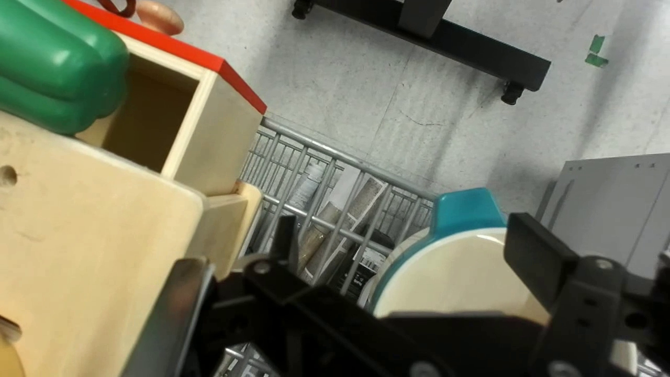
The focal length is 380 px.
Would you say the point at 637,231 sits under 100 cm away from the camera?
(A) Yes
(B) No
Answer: (A) Yes
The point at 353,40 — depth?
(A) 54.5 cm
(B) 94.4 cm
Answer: (B) 94.4 cm
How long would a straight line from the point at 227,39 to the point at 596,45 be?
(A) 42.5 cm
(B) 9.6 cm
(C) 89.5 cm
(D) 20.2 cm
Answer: (C) 89.5 cm
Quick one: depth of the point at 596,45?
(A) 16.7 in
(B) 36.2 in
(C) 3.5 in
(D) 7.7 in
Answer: (B) 36.2 in
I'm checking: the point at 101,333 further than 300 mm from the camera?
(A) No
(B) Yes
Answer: (A) No
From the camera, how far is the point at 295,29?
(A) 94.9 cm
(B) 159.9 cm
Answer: (A) 94.9 cm
